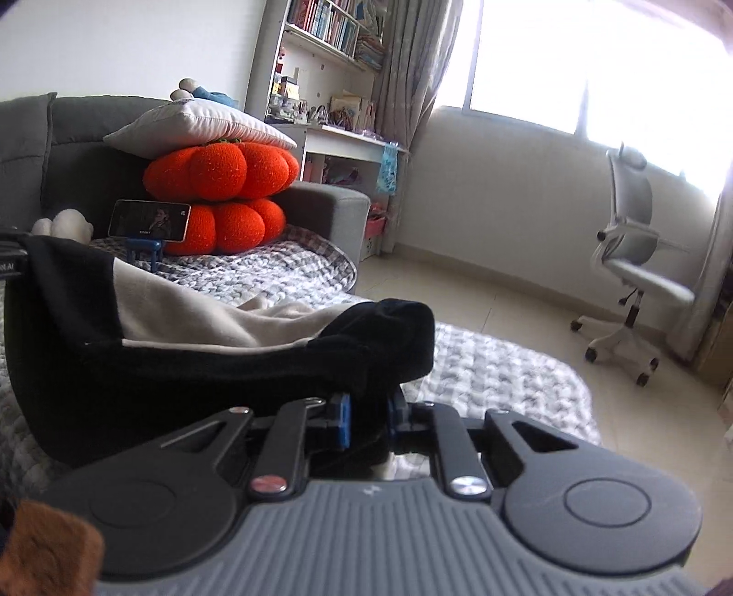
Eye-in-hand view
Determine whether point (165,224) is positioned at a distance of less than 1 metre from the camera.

Yes.

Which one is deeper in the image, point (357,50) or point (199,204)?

The farther one is point (357,50).

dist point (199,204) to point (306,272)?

About 0.286 metres, straight-line.

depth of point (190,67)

0.985 metres or so.

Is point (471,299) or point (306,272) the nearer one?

Point (306,272), it seems.

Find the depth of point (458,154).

2.065 metres, roughly.

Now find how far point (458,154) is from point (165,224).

About 1.993 metres, straight-line.

